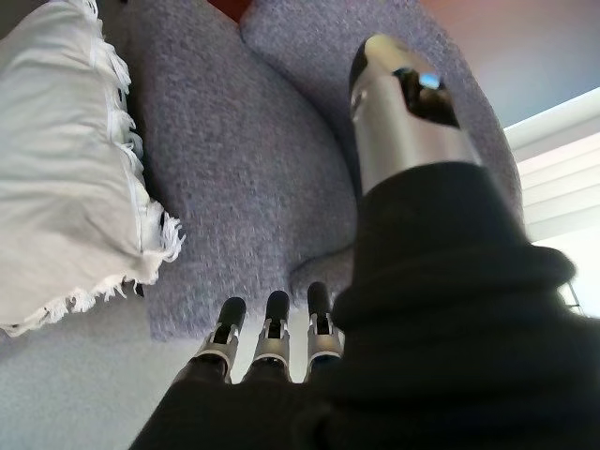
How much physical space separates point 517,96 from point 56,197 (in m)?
1.131

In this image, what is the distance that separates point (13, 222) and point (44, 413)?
1.316ft

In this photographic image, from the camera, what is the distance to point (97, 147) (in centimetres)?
36.9

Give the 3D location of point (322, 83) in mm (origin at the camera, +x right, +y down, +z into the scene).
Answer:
(69, -395, 782)

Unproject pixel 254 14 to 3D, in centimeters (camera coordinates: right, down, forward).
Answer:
(-9.0, -45.6, 61.3)

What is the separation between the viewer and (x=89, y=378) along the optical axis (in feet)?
1.926

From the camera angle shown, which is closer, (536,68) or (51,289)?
(51,289)

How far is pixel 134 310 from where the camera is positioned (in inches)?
26.53

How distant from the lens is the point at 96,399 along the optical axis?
1.921ft

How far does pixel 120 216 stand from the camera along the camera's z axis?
0.363m

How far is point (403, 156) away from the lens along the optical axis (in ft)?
0.189

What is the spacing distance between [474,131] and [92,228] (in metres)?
0.857

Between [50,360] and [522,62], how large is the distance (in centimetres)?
137.6

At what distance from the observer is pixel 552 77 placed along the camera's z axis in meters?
0.804

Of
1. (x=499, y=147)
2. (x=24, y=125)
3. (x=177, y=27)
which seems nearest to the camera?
(x=24, y=125)

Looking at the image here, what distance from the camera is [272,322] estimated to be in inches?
5.80

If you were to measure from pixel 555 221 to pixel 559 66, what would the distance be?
92.9cm

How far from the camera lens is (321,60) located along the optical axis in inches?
28.37

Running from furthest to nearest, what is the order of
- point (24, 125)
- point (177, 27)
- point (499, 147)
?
point (499, 147), point (177, 27), point (24, 125)

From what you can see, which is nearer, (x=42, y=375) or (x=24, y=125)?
(x=24, y=125)

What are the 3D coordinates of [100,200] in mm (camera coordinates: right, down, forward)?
(-242, -37, 358)

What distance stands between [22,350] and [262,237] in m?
0.489

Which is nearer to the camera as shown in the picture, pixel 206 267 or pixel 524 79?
pixel 206 267
